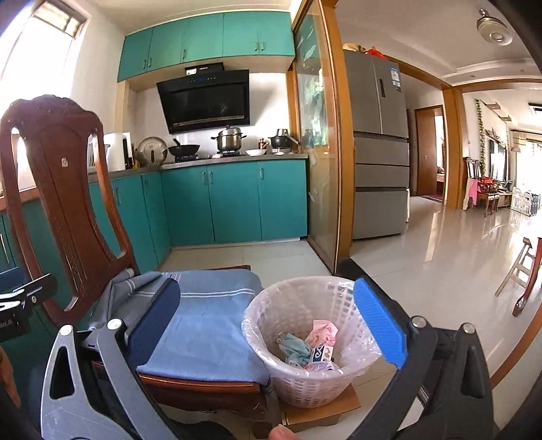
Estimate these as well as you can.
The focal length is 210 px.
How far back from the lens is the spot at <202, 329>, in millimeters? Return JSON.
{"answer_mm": 376}
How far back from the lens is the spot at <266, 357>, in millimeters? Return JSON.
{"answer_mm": 258}
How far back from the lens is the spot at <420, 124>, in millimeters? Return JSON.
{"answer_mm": 3294}
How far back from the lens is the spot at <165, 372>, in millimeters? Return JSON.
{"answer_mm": 253}
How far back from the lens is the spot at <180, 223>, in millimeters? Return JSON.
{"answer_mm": 1757}
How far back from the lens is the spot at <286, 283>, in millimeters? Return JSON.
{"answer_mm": 460}
